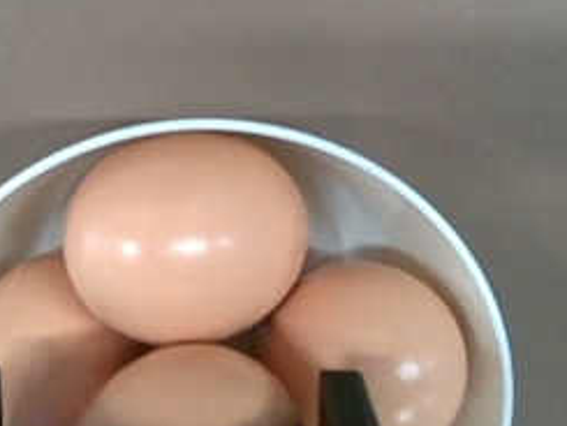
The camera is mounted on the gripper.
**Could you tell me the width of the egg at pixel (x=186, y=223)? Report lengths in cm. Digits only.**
4.4

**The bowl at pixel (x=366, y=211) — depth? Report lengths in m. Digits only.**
0.180

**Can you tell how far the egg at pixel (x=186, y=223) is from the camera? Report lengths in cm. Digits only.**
15.6

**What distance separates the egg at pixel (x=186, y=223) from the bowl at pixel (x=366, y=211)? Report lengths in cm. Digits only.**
4.2

